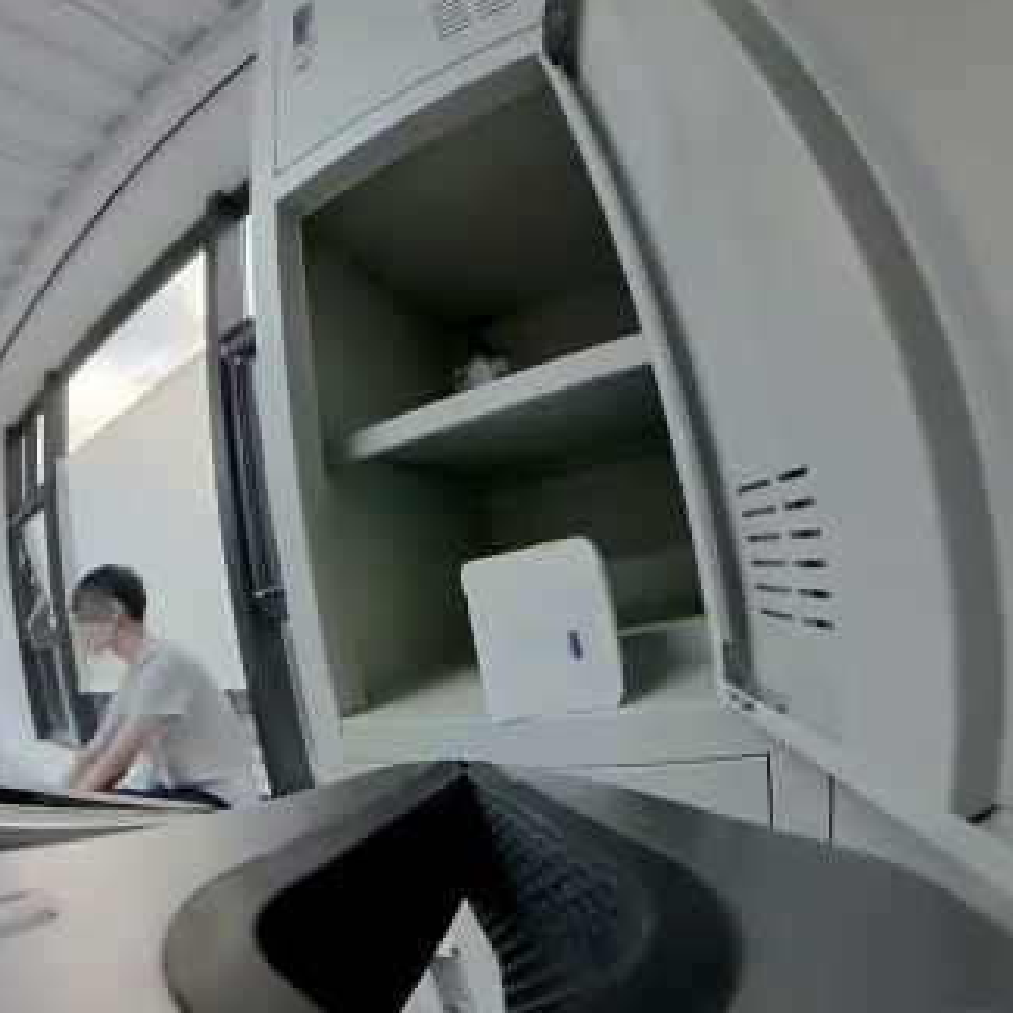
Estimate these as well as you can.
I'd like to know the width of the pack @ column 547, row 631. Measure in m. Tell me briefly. The pack @ column 547, row 631 measures 0.076 metres across.
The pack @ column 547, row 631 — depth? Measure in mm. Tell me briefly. The depth of the pack @ column 547, row 631 is 241 millimetres.
